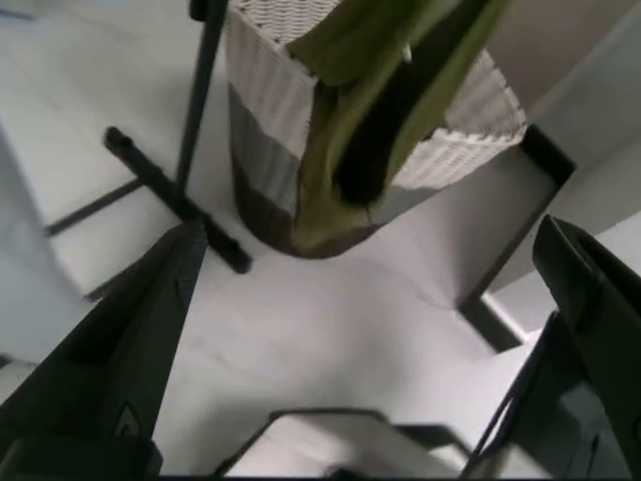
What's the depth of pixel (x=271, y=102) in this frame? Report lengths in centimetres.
62.5

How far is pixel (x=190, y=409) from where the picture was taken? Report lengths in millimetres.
732

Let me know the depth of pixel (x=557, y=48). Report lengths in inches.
44.6

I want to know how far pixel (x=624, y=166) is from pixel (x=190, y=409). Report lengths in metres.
1.067

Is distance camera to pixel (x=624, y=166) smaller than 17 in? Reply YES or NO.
NO.

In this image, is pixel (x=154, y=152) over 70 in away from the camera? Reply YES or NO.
NO.

